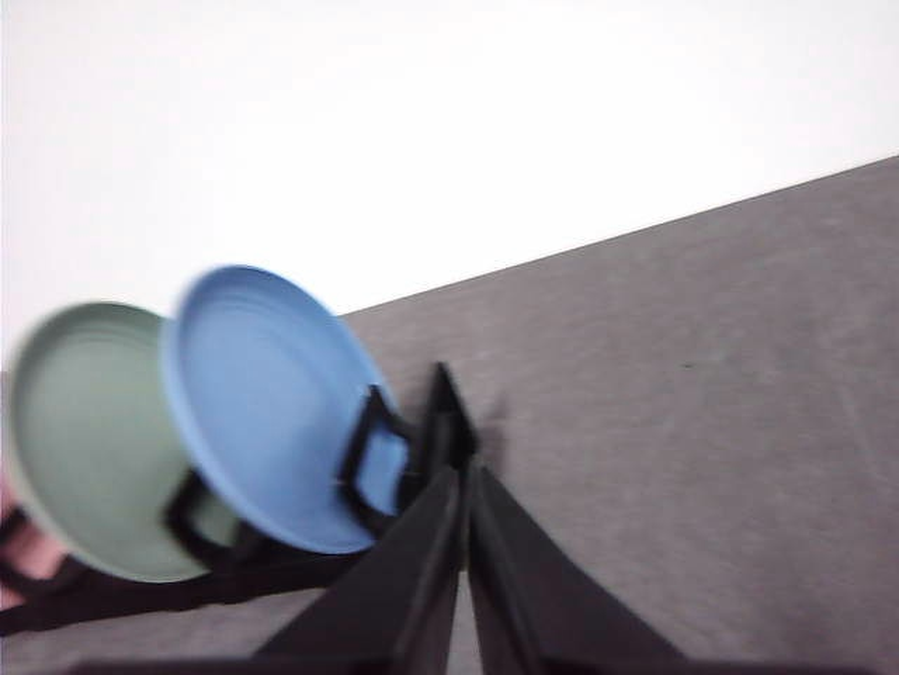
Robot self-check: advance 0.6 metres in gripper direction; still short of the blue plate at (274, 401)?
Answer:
No
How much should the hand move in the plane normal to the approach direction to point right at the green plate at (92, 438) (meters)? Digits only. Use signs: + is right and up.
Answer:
[-0.237, -0.137]
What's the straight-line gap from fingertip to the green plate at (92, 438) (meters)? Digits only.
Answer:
0.373
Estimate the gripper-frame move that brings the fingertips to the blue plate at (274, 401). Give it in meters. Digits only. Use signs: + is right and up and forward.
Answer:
[-0.121, -0.117, 0.265]
